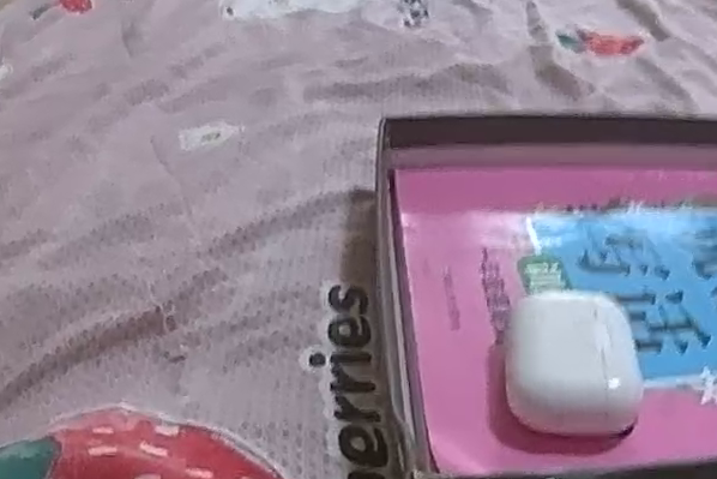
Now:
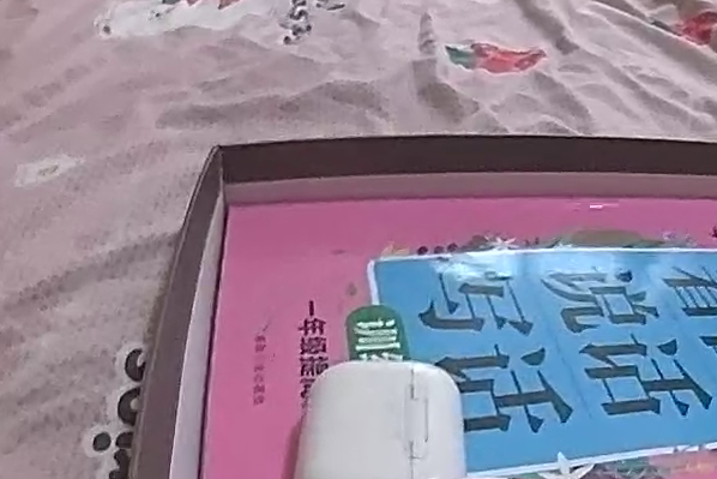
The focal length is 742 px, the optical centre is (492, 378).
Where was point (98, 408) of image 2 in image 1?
[310, 333]
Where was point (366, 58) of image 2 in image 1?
[484, 42]
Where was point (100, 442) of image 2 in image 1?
[315, 360]
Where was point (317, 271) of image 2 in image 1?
[483, 225]
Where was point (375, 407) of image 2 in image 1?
[569, 326]
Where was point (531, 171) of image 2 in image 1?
[653, 145]
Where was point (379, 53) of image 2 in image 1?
[496, 37]
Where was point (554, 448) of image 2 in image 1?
[700, 364]
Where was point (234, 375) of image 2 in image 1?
[430, 306]
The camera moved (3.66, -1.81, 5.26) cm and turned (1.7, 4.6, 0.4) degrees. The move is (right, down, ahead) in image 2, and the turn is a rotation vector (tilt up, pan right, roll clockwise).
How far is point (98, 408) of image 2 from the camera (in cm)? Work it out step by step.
Match in image 1: (310, 333)
Lens distortion: too large to triangulate
Estimated depth ≈ 21.5 cm
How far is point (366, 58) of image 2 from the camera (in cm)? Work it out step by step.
Match in image 1: (484, 42)
Lens distortion: too large to triangulate
Estimated depth ≈ 45.2 cm
